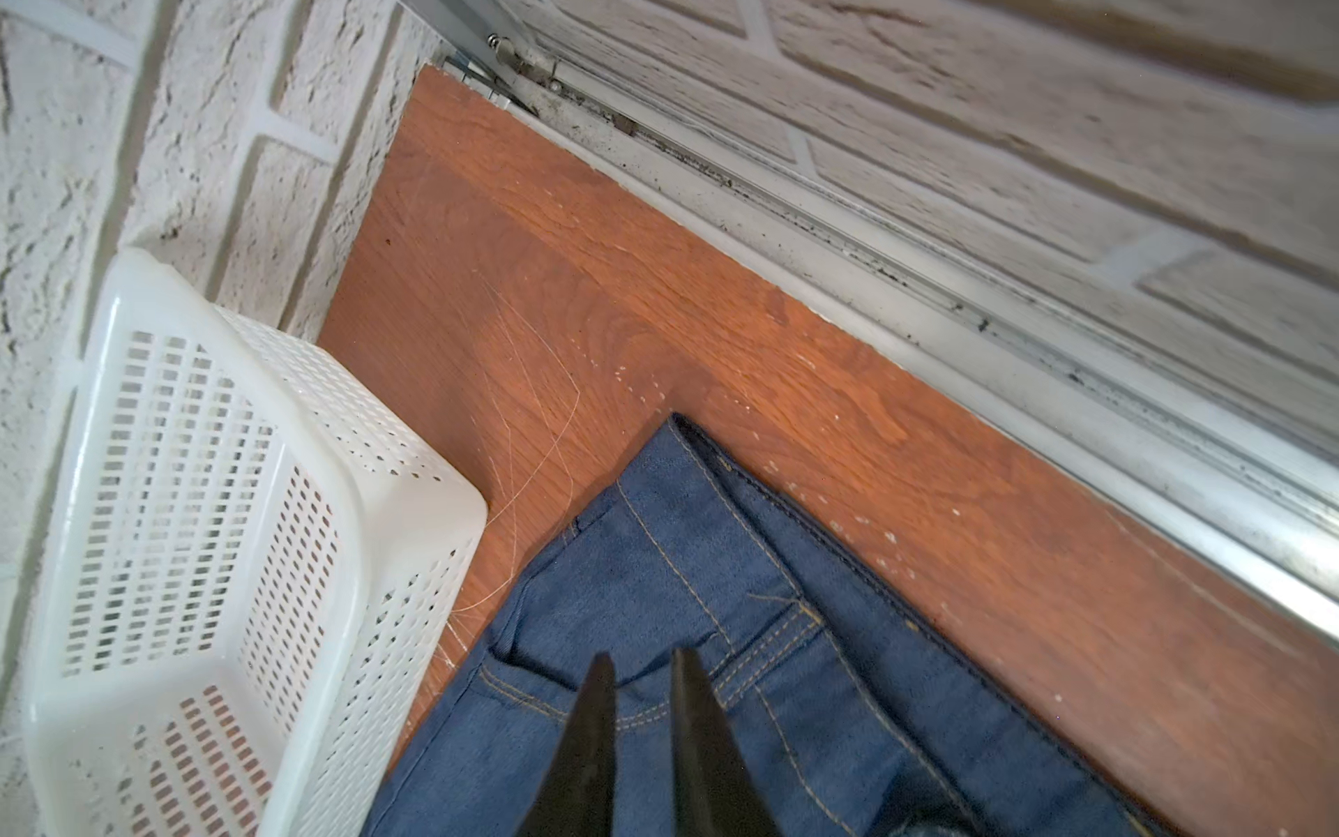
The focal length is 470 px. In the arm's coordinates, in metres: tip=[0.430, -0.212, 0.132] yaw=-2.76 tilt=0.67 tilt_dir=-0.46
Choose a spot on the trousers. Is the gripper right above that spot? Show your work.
Trousers: at (886, 742)
Spot straight below the gripper: (766, 540)
Offset right in the image ≈ 0.045 m
Offset up in the image ≈ -0.067 m
Image right, in the arm's axes = (cos(yaw), sin(yaw)) = (cos(-2.76), sin(-2.76)) = (-0.928, -0.372)
Image up, in the arm's axes = (-sin(yaw), cos(yaw)) = (0.372, -0.928)
Move = offset right × image right + offset up × image up = 0.045 × (-0.928, -0.372) + (-0.067) × (0.372, -0.928) = (-0.067, 0.045) m
Target = tip + move = (0.430, -0.212) + (-0.067, 0.045) = (0.363, -0.167) m
Length of the move = √((-0.067)² + 0.045²) = 0.081 m
Lined up (within 0.02 m)? 0.081 ≥ 0.02, so no
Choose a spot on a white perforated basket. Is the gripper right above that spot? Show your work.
White perforated basket: at (267, 530)
Spot straight below the gripper: (766, 540)
Offset right in the image ≈ -0.382 m
Offset up in the image ≈ -0.033 m, after correcting for the viewing angle (in raw pixels, the point is above the landing spot)
Image right, in the arm's axes = (cos(yaw), sin(yaw)) = (cos(-2.76), sin(-2.76)) = (-0.928, -0.372)
Image up, in the arm's axes = (-sin(yaw), cos(yaw)) = (0.372, -0.928)
Move = offset right × image right + offset up × image up = -0.382 × (-0.928, -0.372) + (-0.033) × (0.372, -0.928) = (0.342, 0.173) m
Target = tip + move = (0.430, -0.212) + (0.342, 0.173) = (0.772, -0.039) m
Length of the move = √(0.342² + 0.173²) = 0.383 m
Lined up (within 0.02 m)? 0.383 ≥ 0.02, so no
